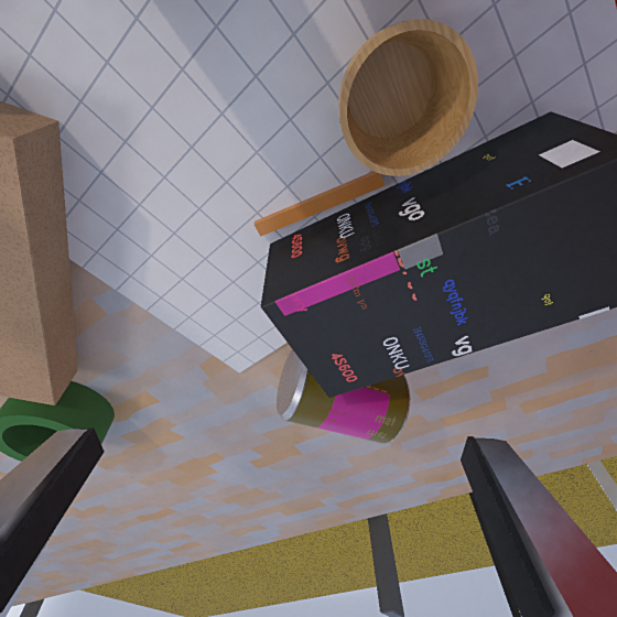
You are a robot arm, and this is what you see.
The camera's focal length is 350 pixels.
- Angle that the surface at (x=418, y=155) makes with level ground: 87 deg
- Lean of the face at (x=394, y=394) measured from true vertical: 25 deg
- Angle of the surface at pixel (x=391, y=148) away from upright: 9 deg
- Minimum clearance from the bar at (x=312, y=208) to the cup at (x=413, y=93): 1.8 centimeters
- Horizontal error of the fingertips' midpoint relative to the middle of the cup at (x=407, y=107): 7.6 centimeters
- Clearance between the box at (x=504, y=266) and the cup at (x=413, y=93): 2.4 centimeters
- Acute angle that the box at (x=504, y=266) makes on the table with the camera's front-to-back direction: 64 deg
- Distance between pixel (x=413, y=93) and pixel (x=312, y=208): 9.3 centimeters
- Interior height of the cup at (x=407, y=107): 4.5 centimeters
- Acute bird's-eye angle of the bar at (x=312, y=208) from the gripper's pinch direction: 22 deg
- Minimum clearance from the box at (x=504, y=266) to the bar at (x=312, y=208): 0.5 centimeters
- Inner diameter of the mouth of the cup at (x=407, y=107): 5.9 centimeters
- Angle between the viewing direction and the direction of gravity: 39 deg
